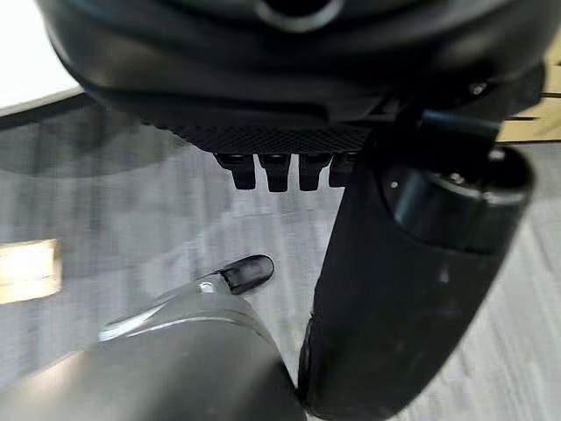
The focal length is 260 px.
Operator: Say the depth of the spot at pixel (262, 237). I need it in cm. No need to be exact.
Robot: ~66 centimeters
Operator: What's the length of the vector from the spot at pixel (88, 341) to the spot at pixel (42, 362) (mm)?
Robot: ~87 millimeters
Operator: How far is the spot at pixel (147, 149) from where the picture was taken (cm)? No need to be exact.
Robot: ~67 centimeters
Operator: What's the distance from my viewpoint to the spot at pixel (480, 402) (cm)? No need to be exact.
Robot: ~66 centimeters
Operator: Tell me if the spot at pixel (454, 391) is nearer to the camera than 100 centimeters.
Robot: yes
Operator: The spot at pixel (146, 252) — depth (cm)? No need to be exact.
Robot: ~60 centimeters
